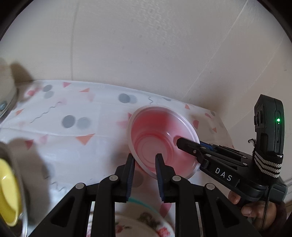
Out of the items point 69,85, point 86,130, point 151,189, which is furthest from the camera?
point 69,85

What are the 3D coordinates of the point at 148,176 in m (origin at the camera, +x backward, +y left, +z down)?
(-0.174, -0.005, 0.084)

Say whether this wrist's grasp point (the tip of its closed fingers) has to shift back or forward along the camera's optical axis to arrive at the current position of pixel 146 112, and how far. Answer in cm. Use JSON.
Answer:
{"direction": "forward", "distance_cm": 2.9}

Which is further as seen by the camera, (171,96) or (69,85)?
(171,96)

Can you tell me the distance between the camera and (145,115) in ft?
0.534

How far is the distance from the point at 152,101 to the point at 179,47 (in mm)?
167

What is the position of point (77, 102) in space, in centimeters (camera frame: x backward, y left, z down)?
(-21.0, 15.0, -5.3)

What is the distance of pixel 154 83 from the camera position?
0.309m

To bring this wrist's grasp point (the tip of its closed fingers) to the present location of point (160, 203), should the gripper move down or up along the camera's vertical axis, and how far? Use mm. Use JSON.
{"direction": "down", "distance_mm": 93}

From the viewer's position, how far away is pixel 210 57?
0.242 metres

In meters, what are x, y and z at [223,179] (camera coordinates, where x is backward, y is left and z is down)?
(-0.082, -0.079, 0.054)

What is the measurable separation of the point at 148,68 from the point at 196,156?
24.3cm

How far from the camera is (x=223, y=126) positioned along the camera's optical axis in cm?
35.6

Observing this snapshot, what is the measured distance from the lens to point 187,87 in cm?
33.6

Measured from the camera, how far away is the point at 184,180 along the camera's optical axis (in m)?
0.074

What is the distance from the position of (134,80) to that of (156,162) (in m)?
0.251

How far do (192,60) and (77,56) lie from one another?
30.6 cm

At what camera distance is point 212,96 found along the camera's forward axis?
0.383m

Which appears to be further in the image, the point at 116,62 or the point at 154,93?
the point at 154,93

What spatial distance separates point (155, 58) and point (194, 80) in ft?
0.500

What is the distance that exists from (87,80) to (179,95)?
0.299m

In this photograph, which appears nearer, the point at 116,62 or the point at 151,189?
the point at 151,189

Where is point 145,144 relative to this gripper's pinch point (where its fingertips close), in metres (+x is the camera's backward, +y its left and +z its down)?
(-0.045, 0.000, -0.006)

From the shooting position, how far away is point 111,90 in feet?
0.871

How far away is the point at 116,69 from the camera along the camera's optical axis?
0.255 meters

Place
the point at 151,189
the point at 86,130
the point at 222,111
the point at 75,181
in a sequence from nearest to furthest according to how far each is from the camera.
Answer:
the point at 75,181 → the point at 151,189 → the point at 86,130 → the point at 222,111

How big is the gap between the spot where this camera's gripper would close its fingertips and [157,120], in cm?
6.8
